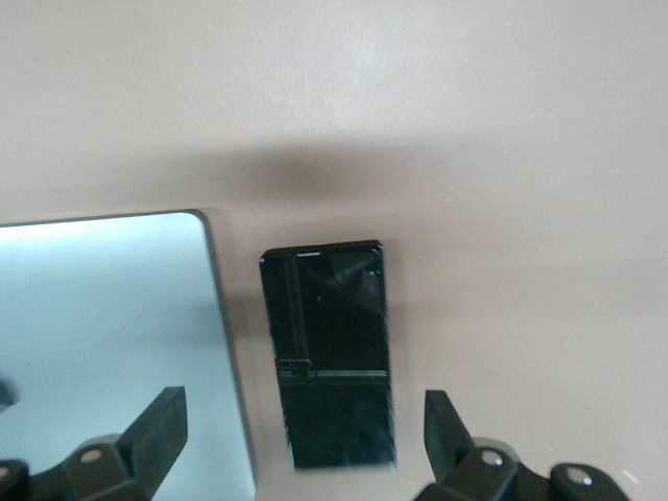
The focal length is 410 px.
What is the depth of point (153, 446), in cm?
12.2
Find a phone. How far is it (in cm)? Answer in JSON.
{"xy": [330, 351], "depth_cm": 23.7}
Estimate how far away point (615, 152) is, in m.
0.21
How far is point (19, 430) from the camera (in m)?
0.26
